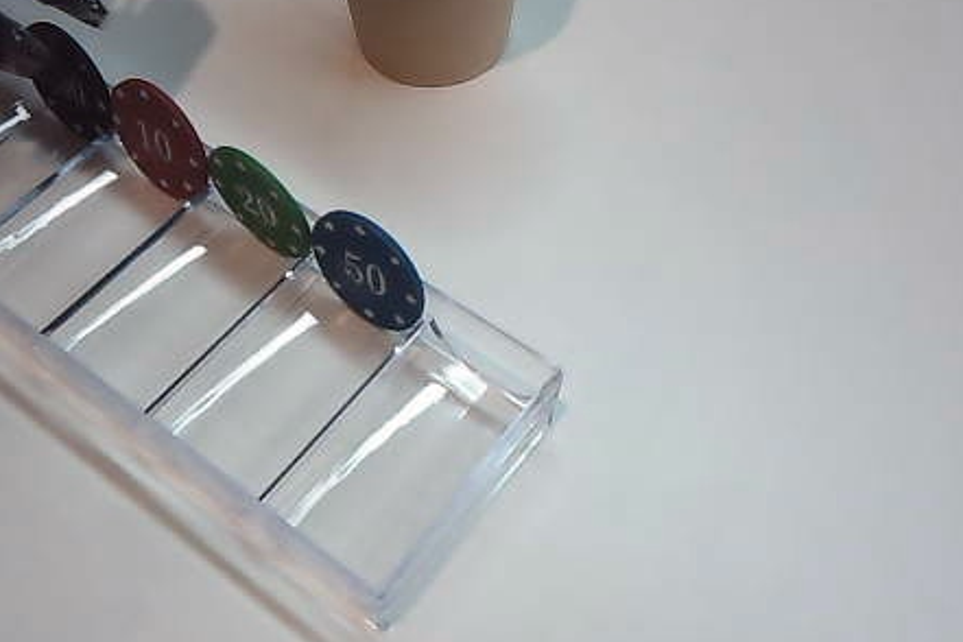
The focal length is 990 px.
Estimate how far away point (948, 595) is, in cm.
24.0
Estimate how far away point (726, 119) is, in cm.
31.9
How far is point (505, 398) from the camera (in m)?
0.271
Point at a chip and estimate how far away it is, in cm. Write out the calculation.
Pixel: (361, 258)
Edge pixels: (322, 216), (413, 322)
Size in pixels = sqrt((413 - 322)**2 + (322 - 216)**2) = 140 px
True size ~ 3.7 cm
Depth = focal length * true size / size in pixels = 990 * 3.7 / 140 = 26.2 cm
